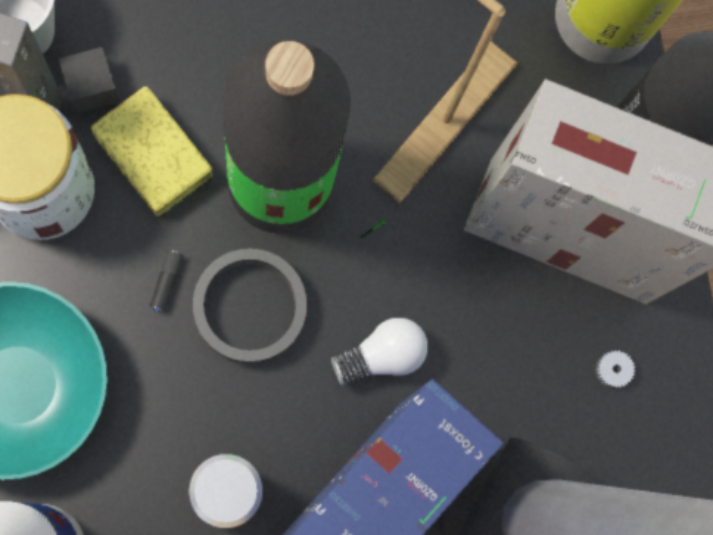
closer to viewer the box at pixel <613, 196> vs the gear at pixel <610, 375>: box
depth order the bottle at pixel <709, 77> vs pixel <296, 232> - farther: pixel <296, 232>
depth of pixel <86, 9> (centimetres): 118.8
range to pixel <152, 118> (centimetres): 114.3
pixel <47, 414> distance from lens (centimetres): 112.0
